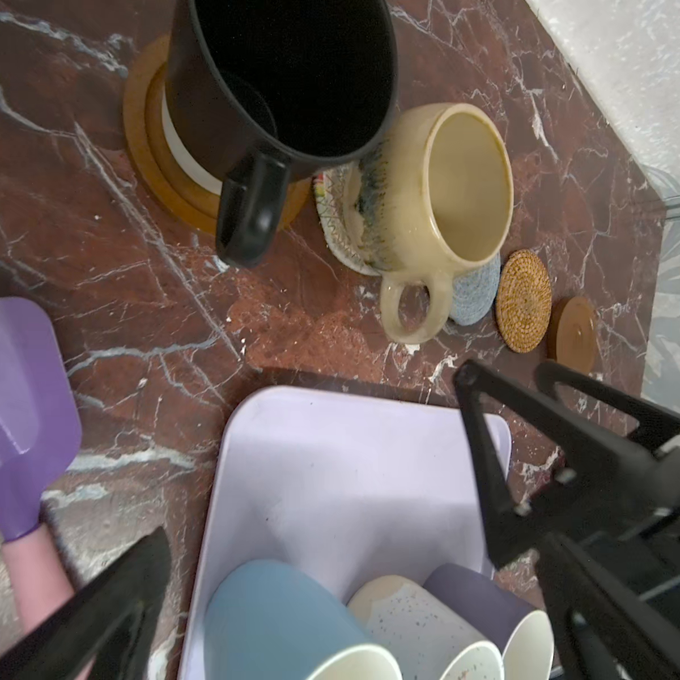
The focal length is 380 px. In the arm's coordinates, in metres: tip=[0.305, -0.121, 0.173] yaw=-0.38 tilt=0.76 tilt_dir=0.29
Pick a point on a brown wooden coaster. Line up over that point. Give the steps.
Brown wooden coaster: pixel (522, 305)
Spot straight below the gripper: (182, 426)
Gap right in the image ≈ 0.353 m
Gap up in the image ≈ 0.076 m
Image right, in the arm's axes = (cos(yaw), sin(yaw)) = (cos(-0.38), sin(-0.38)) = (0.929, -0.371)
Image up, in the arm's axes = (-sin(yaw), cos(yaw)) = (0.371, 0.929)
Move = gap right × image right + gap up × image up = 0.353 × (0.929, -0.371) + 0.076 × (0.371, 0.929) = (0.356, -0.060) m
New position = tip + move = (0.305, -0.121) + (0.356, -0.060) = (0.661, -0.181) m
Distance to move = √(0.356² + (-0.060)²) = 0.361 m
Lined up already (within 0.02 m)? 0.361 ≥ 0.02, so no
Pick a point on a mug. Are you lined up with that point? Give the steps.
Mug: pixel (409, 206)
Spot straight below the gripper: (182, 426)
Gap right in the image ≈ 0.097 m
Gap up in the image ≈ 0.116 m
Image right, in the arm's axes = (cos(yaw), sin(yaw)) = (cos(-0.38), sin(-0.38)) = (0.929, -0.371)
Image up, in the arm's axes = (-sin(yaw), cos(yaw)) = (0.371, 0.929)
Move = gap right × image right + gap up × image up = 0.097 × (0.929, -0.371) + 0.116 × (0.371, 0.929) = (0.133, 0.072) m
New position = tip + move = (0.305, -0.121) + (0.133, 0.072) = (0.438, -0.049) m
Distance to move = √(0.133² + 0.072²) = 0.151 m
Lined up (within 0.02 m)? 0.151 ≥ 0.02, so no
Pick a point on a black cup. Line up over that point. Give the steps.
Black cup: pixel (281, 72)
Spot straight below the gripper: (182, 426)
Gap right in the image ≈ 0.042 m
Gap up in the image ≈ 0.185 m
Image right, in the arm's axes = (cos(yaw), sin(yaw)) = (cos(-0.38), sin(-0.38)) = (0.929, -0.371)
Image up, in the arm's axes = (-sin(yaw), cos(yaw)) = (0.371, 0.929)
Move = gap right × image right + gap up × image up = 0.042 × (0.929, -0.371) + 0.185 × (0.371, 0.929) = (0.108, 0.156) m
New position = tip + move = (0.305, -0.121) + (0.108, 0.156) = (0.413, 0.035) m
Distance to move = √(0.108² + 0.156²) = 0.190 m
Lined up already (within 0.02 m)? 0.190 ≥ 0.02, so no
